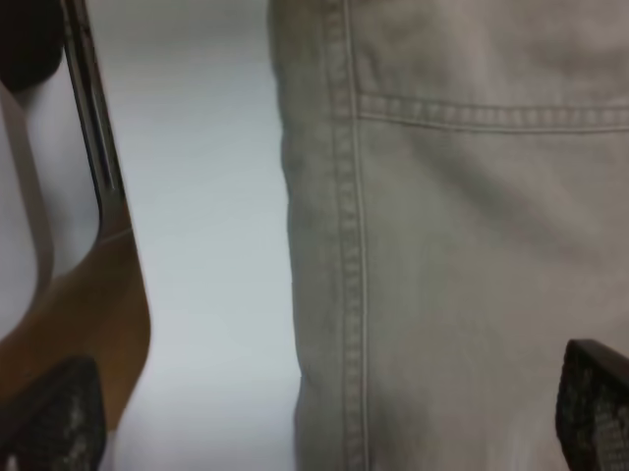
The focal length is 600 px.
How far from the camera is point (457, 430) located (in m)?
0.26

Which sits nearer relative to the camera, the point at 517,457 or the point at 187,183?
the point at 187,183

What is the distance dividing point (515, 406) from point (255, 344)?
0.12 meters

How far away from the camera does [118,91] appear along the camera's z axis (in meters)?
0.21

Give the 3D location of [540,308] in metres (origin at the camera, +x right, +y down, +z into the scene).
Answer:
(0.092, 0.030, 0.248)

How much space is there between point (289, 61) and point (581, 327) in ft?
0.53

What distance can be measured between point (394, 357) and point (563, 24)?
0.14 m

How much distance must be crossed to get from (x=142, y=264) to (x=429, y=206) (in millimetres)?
112

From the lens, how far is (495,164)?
9.19 inches

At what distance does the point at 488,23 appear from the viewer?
222 mm

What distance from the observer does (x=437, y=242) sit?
0.24m

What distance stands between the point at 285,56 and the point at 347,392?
0.438ft

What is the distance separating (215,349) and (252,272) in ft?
0.11

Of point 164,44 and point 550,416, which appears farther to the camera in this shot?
point 550,416

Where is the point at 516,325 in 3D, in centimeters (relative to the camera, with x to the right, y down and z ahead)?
(8.3, 3.7, 24.9)

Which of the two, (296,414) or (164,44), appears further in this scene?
(296,414)

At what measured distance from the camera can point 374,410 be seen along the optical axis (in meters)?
0.25

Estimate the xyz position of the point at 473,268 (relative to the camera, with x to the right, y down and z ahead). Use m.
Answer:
(0.063, 0.013, 0.241)

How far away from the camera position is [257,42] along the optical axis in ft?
0.70

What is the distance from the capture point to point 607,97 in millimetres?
232

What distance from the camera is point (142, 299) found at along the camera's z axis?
0.754 feet
